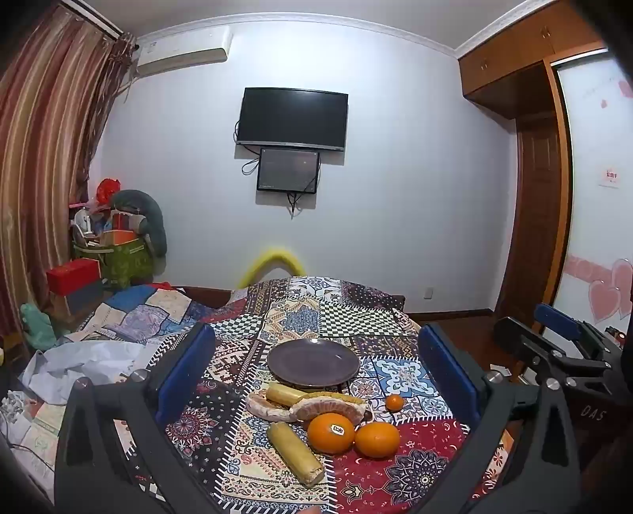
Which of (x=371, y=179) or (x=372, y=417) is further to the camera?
(x=371, y=179)

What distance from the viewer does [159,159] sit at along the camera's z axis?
145.5 cm

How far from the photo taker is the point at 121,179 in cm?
143.4

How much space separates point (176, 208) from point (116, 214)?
18.65 inches

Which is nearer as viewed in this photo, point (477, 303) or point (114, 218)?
point (114, 218)

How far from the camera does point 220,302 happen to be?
1076 millimetres

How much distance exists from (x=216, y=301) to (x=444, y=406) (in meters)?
1.026

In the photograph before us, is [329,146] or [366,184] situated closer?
[329,146]

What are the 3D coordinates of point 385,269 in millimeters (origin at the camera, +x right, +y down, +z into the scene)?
(521, 108, 1808)

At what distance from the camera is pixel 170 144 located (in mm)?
1441

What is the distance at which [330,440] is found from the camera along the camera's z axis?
0.252 metres

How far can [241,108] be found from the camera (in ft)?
4.531

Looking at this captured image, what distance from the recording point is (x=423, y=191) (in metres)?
1.688

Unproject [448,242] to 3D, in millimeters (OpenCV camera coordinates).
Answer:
(1075, -108, 1803)

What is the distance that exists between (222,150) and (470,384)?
1789 mm

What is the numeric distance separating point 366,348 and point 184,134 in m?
1.799

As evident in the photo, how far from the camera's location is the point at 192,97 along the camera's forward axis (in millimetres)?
1376

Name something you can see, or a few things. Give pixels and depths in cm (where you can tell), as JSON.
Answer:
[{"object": "small tangerine", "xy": [394, 403], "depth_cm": 34.9}, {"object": "dark purple plate", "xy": [312, 362], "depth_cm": 49.2}, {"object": "patchwork-covered table", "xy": [411, 466]}, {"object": "sticker", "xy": [340, 430], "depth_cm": 26.2}, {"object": "crumpled white sheet", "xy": [82, 363]}]
